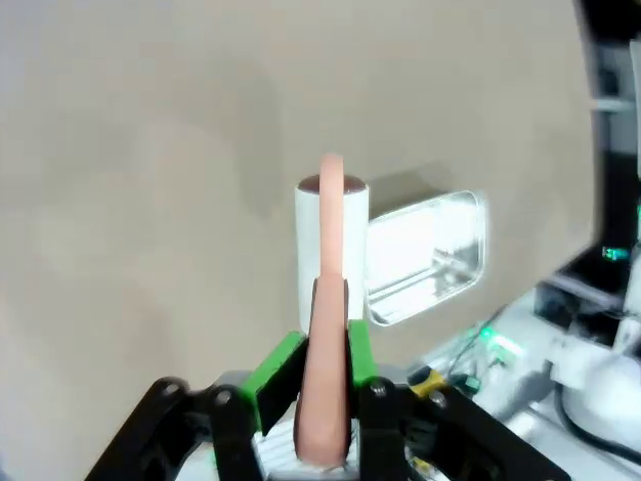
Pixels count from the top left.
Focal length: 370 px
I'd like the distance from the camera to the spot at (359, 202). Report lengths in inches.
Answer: Maybe 8.0 inches.
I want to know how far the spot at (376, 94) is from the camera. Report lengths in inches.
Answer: Approximately 15.7 inches.
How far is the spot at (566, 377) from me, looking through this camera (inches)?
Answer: Estimated at 25.5 inches.
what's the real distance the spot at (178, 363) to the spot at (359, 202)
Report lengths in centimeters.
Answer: roughly 28.2 centimeters
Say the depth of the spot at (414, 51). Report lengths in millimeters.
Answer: The spot at (414, 51) sits about 407 millimeters away.
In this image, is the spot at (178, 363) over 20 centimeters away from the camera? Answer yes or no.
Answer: yes
